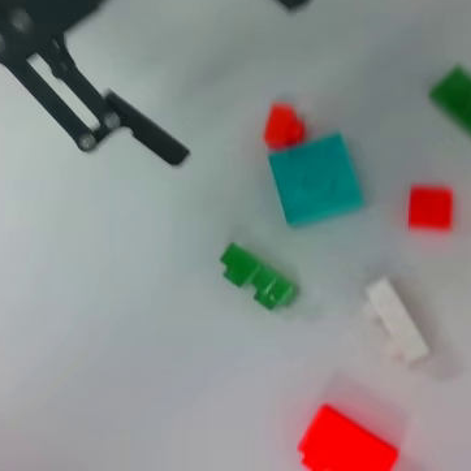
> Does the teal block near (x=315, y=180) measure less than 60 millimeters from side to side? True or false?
True
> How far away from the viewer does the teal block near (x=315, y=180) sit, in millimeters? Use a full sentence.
The z-distance from the camera to the teal block near (x=315, y=180) is 319 millimeters.
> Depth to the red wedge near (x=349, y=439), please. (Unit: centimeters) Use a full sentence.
In this image, the depth of the red wedge near (x=349, y=439) is roughly 28.9 centimeters.
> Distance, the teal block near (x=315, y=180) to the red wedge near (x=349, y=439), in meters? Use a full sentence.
Taking depth into account, the teal block near (x=315, y=180) and the red wedge near (x=349, y=439) are 0.099 meters apart.
